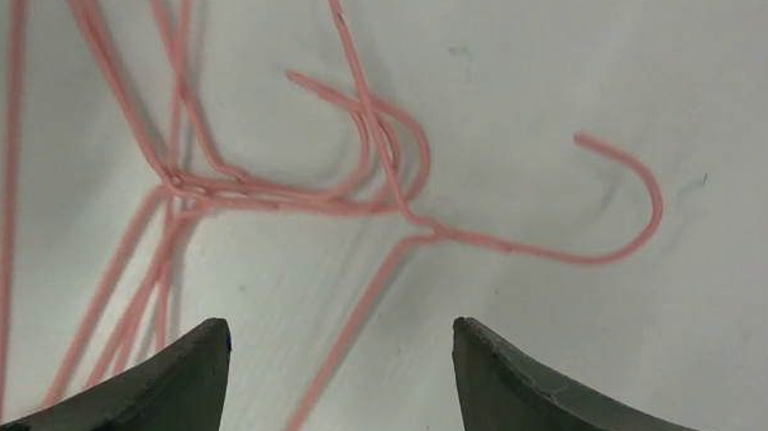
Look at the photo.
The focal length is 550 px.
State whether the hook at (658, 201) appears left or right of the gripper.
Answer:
Right
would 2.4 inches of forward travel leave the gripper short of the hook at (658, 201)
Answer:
Yes
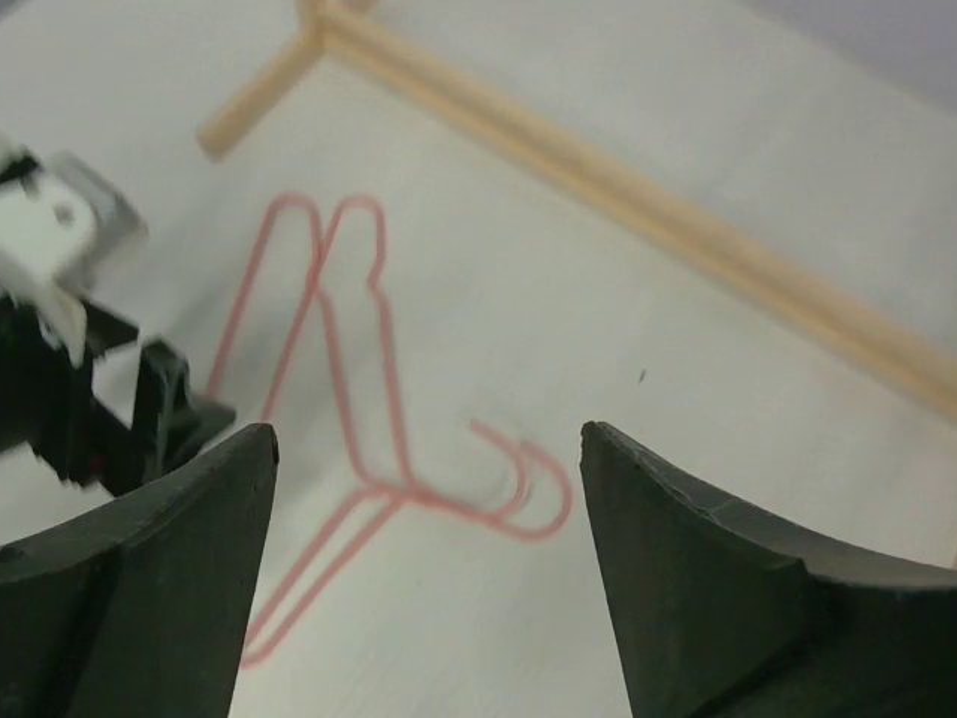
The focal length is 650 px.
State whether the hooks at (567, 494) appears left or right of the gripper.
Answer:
Right
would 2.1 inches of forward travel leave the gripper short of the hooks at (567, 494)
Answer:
Yes
